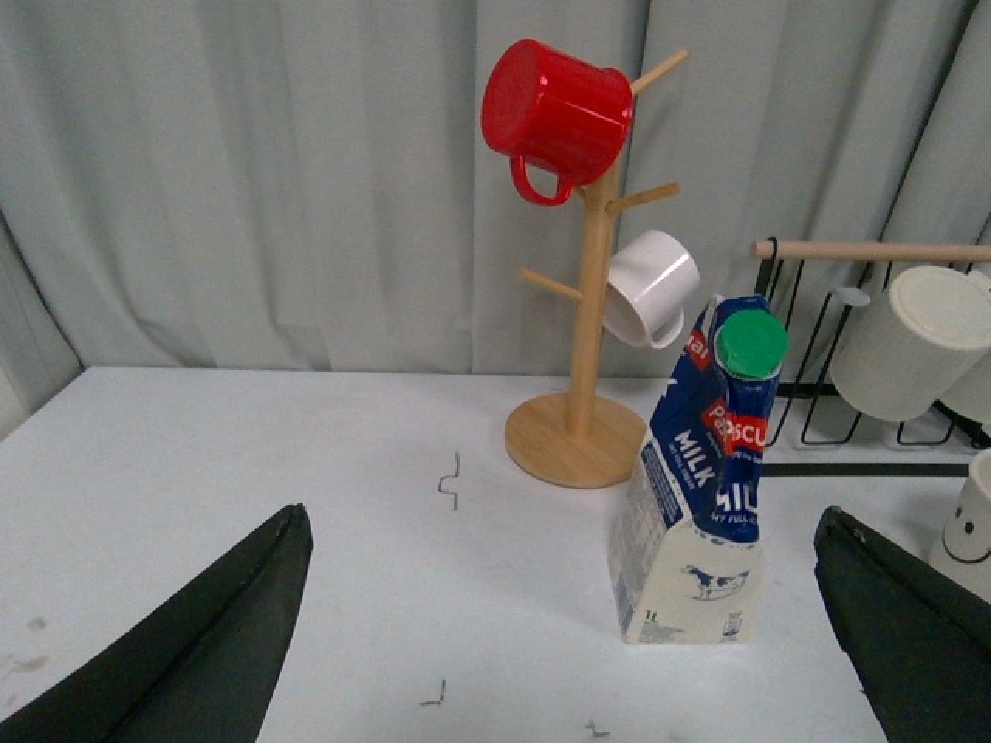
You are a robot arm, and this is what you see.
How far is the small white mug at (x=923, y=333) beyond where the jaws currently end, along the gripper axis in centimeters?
29.4
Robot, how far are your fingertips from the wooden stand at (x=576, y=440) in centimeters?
42.8
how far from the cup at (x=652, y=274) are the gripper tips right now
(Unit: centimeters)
39.1
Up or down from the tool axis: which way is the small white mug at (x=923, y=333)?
down
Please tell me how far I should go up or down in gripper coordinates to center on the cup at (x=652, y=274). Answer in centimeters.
down by 9.3
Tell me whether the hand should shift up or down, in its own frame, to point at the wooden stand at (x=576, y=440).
down
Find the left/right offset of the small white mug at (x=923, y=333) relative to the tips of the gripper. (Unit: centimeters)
right by 27.9
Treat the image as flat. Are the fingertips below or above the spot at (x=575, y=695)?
above
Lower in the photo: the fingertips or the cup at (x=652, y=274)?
the fingertips
